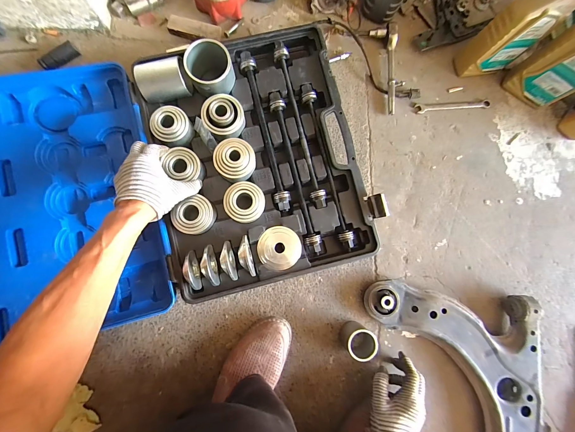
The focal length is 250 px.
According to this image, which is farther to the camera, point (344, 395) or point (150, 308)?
point (344, 395)

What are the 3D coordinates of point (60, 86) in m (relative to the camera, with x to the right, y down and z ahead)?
(-0.456, -0.259, 0.503)

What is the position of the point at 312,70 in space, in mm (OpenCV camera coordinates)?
(54, -308, 529)

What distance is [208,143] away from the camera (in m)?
0.49

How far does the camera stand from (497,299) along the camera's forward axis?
55.5cm

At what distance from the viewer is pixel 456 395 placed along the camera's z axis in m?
0.52

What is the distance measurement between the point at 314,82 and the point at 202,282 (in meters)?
0.47

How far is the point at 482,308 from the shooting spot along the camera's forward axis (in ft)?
1.81

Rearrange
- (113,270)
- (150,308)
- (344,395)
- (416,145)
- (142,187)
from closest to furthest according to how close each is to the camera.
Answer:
(113,270), (142,187), (150,308), (344,395), (416,145)

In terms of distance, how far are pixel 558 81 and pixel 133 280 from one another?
3.193 ft

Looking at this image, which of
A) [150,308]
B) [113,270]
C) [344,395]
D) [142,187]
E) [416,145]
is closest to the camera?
[113,270]

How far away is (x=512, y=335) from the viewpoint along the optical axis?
1.676 feet

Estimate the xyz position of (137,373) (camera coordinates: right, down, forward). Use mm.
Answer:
(-291, 305, 484)

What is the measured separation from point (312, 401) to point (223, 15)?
2.756 feet

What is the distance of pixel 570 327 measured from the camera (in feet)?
1.86

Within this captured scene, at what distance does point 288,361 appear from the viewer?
0.51 metres

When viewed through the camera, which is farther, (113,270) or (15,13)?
(15,13)

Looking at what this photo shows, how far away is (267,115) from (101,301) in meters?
0.43

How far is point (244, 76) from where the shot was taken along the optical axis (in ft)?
1.74

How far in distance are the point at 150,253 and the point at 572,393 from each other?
0.95 m

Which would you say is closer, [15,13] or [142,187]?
[142,187]

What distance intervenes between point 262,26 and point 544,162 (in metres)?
0.74

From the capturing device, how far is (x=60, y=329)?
28.2 cm
